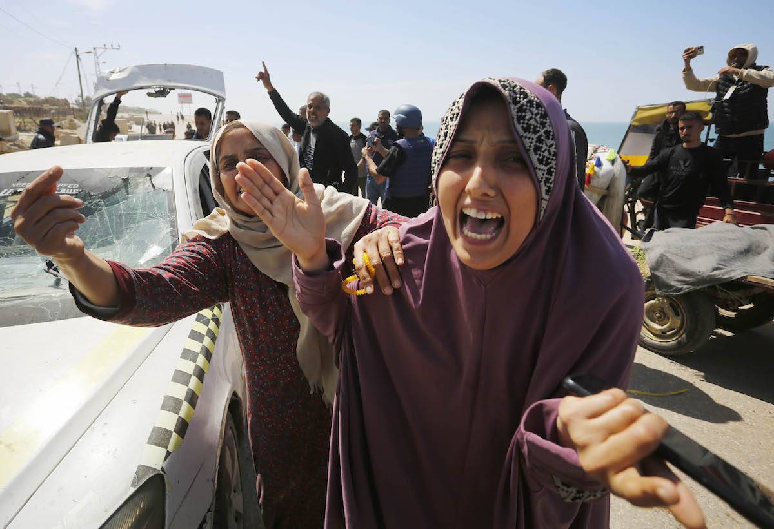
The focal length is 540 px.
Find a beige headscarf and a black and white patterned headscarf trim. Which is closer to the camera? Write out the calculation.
Beige headscarf: at (273, 250), depth ≈ 131.1 cm
Black and white patterned headscarf trim: at (525, 128), depth ≈ 100.4 cm
Compare the depths: 100.4 < 131.1
Closer to the camera: black and white patterned headscarf trim
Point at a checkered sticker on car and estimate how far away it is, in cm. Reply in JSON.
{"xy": [181, 394], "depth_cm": 127.0}
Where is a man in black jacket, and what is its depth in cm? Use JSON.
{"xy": [317, 138], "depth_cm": 362.9}
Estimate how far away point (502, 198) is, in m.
1.009
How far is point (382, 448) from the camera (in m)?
1.204
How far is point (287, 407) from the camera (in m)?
1.411
